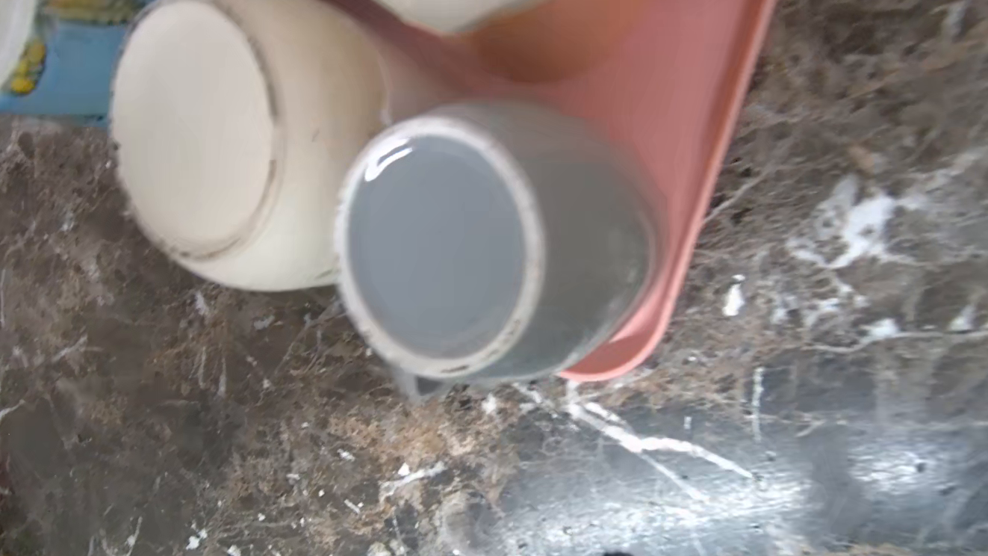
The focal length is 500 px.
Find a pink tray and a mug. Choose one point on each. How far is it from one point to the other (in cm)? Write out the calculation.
Pink tray: pixel (664, 96), depth ≈ 18.2 cm
Mug: pixel (255, 87), depth ≈ 12.7 cm
Offset in the image plane ≈ 11.9 cm
Depth offset = 18.2 - 12.7 = 5.5 cm
Distance = √(offset in the image plane² + depth offset²) = √(11.9² + 5.5²) = 13.1 cm
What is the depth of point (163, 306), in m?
0.30
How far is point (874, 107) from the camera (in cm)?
16.3
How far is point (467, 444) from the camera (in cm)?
23.7
